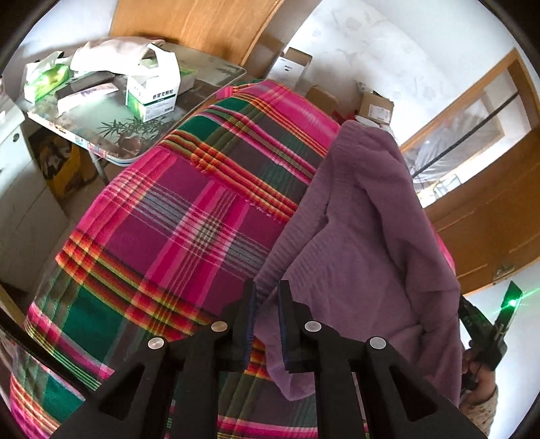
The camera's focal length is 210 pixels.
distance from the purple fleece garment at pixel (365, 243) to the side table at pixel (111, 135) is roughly 429 mm
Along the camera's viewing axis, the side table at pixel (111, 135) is 264 mm out.
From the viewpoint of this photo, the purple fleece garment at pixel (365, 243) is 204 mm away.
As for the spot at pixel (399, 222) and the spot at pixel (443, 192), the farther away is the spot at pixel (443, 192).
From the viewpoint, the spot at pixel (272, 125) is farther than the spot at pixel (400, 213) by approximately 66 mm.
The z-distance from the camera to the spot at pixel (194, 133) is 182 mm.
